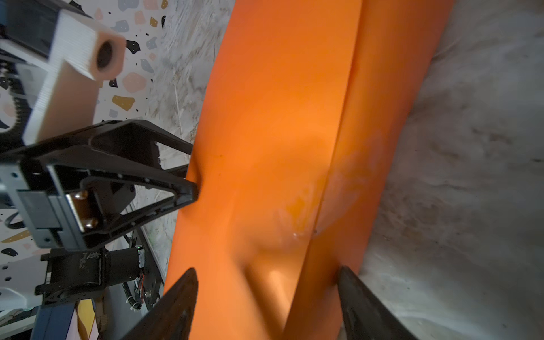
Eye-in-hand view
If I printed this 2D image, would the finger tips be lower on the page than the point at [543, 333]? No.
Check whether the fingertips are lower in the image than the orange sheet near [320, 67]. Yes.
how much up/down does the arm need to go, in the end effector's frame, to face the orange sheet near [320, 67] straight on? The up/down move of the end effector in its own frame that lines it up with the orange sheet is 8.7 cm up.
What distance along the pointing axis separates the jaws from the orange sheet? For the fingertips to be even with the orange sheet, the arm must advance 2.8 cm.
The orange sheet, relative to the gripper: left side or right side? The orange sheet lies to the gripper's right.
